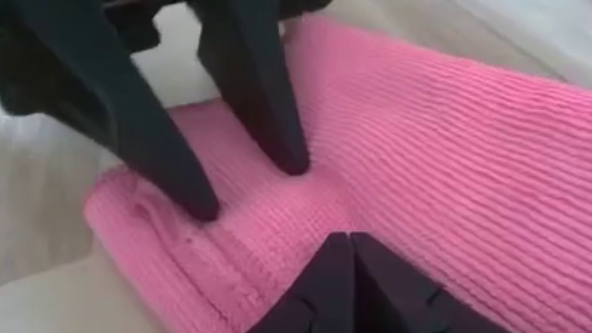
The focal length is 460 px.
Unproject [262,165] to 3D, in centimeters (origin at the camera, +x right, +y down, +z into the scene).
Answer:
(-1.0, 0.0, 13.8)

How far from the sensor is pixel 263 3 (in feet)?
0.445

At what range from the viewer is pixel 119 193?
13.4 centimetres

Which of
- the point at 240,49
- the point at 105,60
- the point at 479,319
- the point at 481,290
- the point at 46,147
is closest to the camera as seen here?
the point at 479,319

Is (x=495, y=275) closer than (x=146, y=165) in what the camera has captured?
Yes

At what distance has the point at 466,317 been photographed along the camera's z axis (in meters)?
0.065

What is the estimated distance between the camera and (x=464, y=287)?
0.096 m

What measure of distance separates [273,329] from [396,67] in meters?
0.099

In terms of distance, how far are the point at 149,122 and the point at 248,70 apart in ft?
0.117

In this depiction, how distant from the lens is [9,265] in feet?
0.431

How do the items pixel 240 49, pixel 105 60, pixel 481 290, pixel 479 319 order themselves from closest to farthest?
pixel 479 319, pixel 481 290, pixel 105 60, pixel 240 49

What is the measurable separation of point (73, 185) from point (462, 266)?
4.83 inches

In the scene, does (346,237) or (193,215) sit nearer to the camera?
(346,237)

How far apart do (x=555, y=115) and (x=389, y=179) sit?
0.042 metres

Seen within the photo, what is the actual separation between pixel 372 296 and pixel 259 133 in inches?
2.97

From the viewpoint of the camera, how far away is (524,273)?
92 mm

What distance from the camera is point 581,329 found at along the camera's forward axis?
8.3 cm

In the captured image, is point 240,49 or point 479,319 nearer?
point 479,319

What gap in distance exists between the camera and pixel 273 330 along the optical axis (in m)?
0.062

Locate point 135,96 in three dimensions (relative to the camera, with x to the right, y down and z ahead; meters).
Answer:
(-0.041, -0.018, 0.117)

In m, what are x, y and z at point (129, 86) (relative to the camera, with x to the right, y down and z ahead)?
(-0.042, -0.020, 0.117)

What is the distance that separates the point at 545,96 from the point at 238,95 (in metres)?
0.087

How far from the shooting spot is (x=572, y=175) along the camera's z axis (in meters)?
0.100
